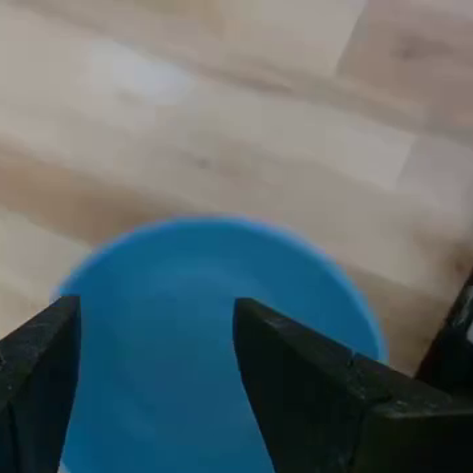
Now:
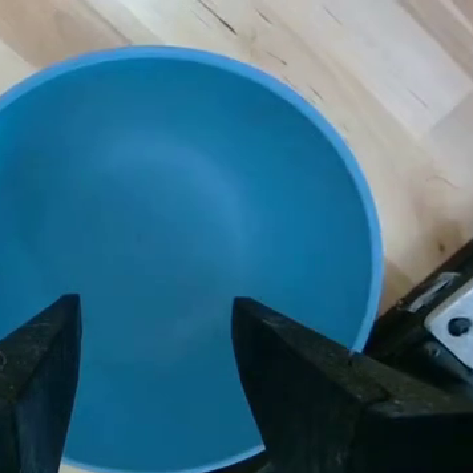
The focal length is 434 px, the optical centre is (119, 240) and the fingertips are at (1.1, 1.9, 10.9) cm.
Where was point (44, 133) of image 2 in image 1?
[104, 292]
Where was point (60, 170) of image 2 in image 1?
[122, 309]
